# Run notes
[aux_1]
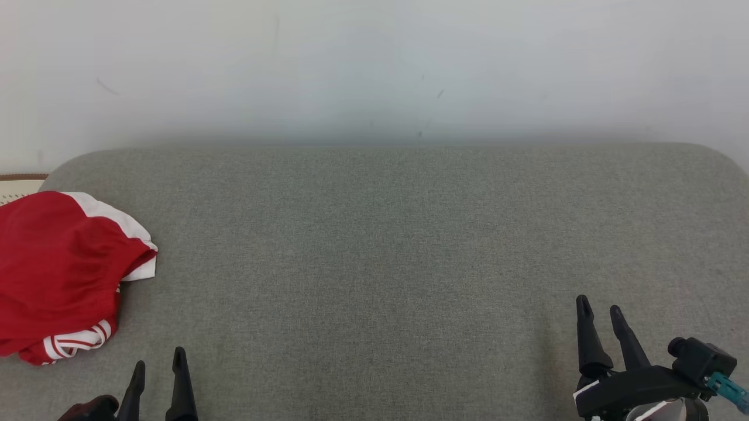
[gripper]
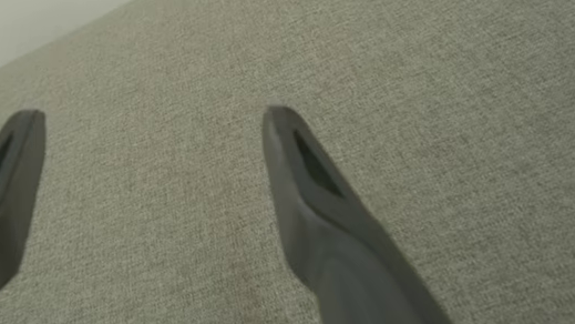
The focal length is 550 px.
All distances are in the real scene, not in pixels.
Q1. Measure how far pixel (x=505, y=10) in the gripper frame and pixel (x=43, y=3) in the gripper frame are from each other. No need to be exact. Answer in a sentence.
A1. The distance is about 47 cm.

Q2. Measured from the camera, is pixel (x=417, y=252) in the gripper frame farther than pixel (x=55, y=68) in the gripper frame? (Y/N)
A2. N

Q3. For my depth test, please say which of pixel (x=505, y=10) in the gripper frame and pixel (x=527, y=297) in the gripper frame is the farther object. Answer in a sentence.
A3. Pixel (x=505, y=10) in the gripper frame is deeper.

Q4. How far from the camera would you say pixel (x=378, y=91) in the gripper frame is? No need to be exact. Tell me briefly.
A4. 23 cm or so.

